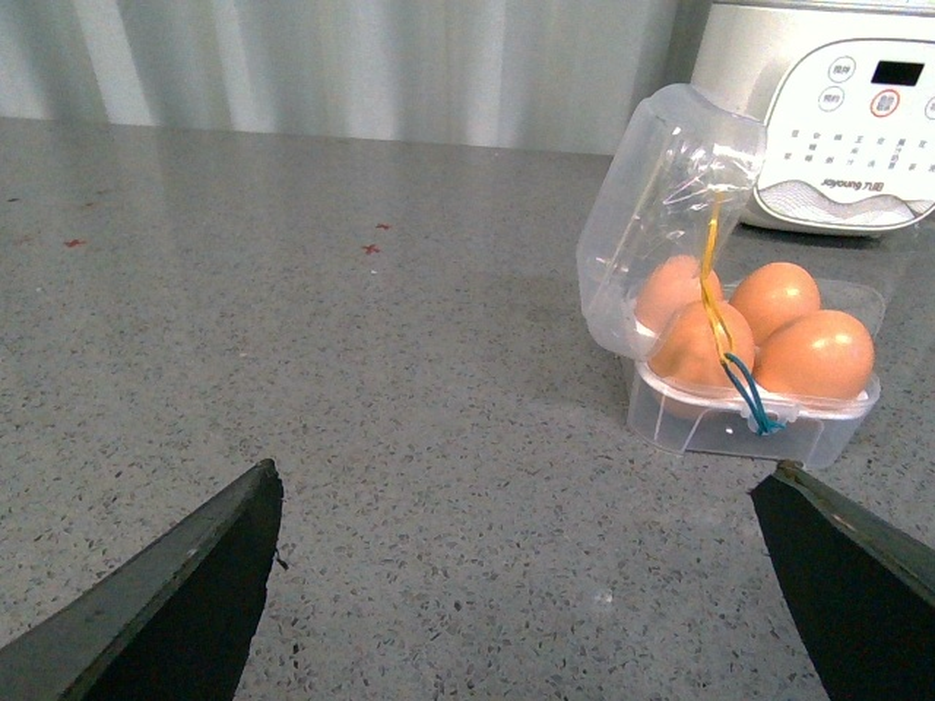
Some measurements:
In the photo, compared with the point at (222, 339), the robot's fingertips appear lower.
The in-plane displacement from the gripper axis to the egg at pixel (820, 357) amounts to 13.5 centimeters right and 4.7 centimeters down.
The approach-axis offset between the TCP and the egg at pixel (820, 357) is 12.6 centimeters.
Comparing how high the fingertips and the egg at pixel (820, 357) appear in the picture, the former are lower.
